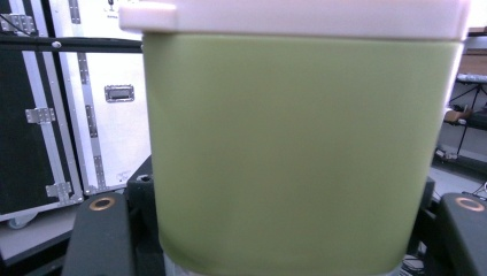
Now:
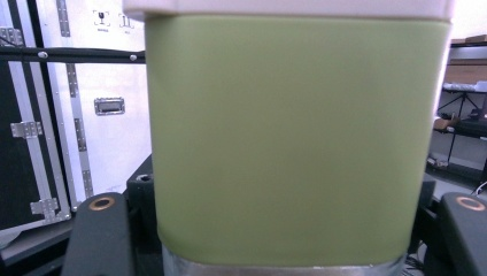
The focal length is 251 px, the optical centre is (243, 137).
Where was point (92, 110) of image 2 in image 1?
[102, 98]
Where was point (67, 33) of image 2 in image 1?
[77, 20]
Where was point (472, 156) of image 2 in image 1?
[483, 150]
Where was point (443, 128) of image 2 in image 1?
[455, 120]
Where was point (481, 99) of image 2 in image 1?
out of view
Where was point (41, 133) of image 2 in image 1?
[55, 120]
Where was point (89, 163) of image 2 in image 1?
[100, 149]
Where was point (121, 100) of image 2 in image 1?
[130, 88]
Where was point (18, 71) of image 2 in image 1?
[32, 60]
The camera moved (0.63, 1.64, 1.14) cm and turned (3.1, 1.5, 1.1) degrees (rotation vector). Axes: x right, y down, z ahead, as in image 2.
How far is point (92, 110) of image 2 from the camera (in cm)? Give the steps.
Match in image 1: (102, 98)
Lens distortion: small
Without the rotation = (102, 98) rotated by (-3.1, -1.5, -1.1) degrees = (94, 114)
Parallax in y = 114 - 110 = 4 px, too small to triangulate
Estimated depth ~ 143.5 cm
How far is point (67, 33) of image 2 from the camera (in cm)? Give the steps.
Match in image 1: (77, 20)
Lens distortion: small
Without the rotation = (77, 20) rotated by (-3.1, -1.5, -1.1) degrees = (69, 37)
Parallax in y = 37 - 33 = 4 px, too small to triangulate
Estimated depth ~ 129.5 cm
